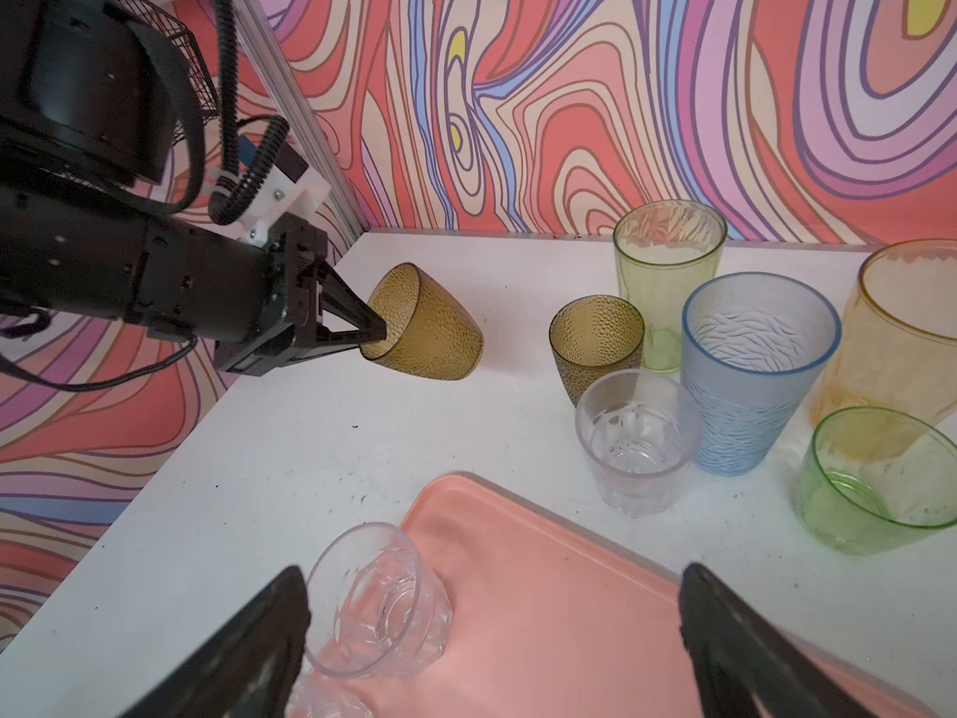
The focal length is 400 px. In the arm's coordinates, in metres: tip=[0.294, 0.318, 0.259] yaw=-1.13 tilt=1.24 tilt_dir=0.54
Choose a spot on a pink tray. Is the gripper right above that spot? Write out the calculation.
Pink tray: at (563, 641)
Where the gripper would land: (580, 700)
Error right in the picture ≈ -0.007 m
Error up in the picture ≈ 0.031 m
Picture right, in the arm's axes = (cos(yaw), sin(yaw)) = (cos(-1.13), sin(-1.13)) = (0.427, -0.904)
Picture up, in the arm's axes = (-sin(yaw), cos(yaw)) = (0.904, 0.427)
Move = error right × picture right + error up × picture up = -0.007 × (0.427, -0.904) + 0.031 × (0.904, 0.427) = (0.025, 0.020) m
Goal = tip + move = (0.294, 0.318) + (0.025, 0.020) = (0.319, 0.338) m
Distance to move = √(0.025² + 0.020²) = 0.032 m
Lined up (within 0.02 m)? 0.032 ≥ 0.02, so no
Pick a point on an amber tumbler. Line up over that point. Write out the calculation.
Amber tumbler: at (954, 305)
Where the gripper would land: (580, 700)
Error right in the picture ≈ 0.270 m
Error up in the picture ≈ 0.165 m
Picture right, in the arm's axes = (cos(yaw), sin(yaw)) = (cos(-1.13), sin(-1.13)) = (0.427, -0.904)
Picture up, in the arm's axes = (-sin(yaw), cos(yaw)) = (0.904, 0.427)
Move = error right × picture right + error up × picture up = 0.270 × (0.427, -0.904) + 0.165 × (0.904, 0.427) = (0.264, -0.174) m
Goal = tip + move = (0.294, 0.318) + (0.264, -0.174) = (0.558, 0.144) m
Distance to move = √(0.264² + (-0.174)²) = 0.316 m
Lined up to begin with (within 0.02 m)? 0.316 ≥ 0.02, so no
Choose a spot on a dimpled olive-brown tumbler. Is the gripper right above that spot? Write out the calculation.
Dimpled olive-brown tumbler: at (432, 345)
Where the gripper would land: (580, 700)
Error right in the picture ≈ -0.063 m
Error up in the picture ≈ 0.178 m
Picture right, in the arm's axes = (cos(yaw), sin(yaw)) = (cos(-1.13), sin(-1.13)) = (0.427, -0.904)
Picture up, in the arm's axes = (-sin(yaw), cos(yaw)) = (0.904, 0.427)
Move = error right × picture right + error up × picture up = -0.063 × (0.427, -0.904) + 0.178 × (0.904, 0.427) = (0.134, 0.133) m
Goal = tip + move = (0.294, 0.318) + (0.134, 0.133) = (0.428, 0.451) m
Distance to move = √(0.134² + 0.133²) = 0.189 m
Lined up (within 0.02 m)? 0.189 ≥ 0.02, so no
